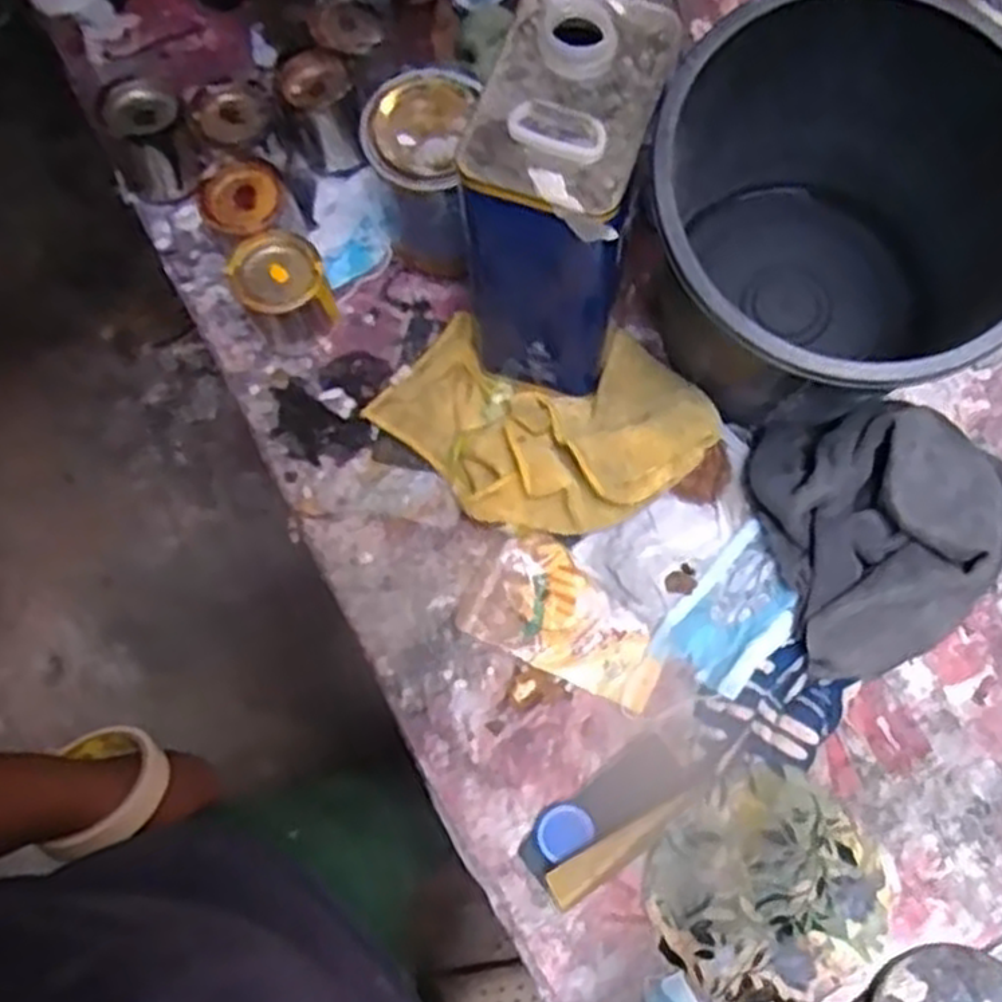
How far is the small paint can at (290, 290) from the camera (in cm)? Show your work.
Edges: (247, 238), (321, 337)
True span ≈ 10.2 cm
Span in the image = √((321 − 247)² + (337 − 238)²) = 124 px
Focal length ≈ 980 px
Distance from the camera = focal length × true span ÷ span in the image = 980 × 10.2 ÷ 124 = 80.6 cm
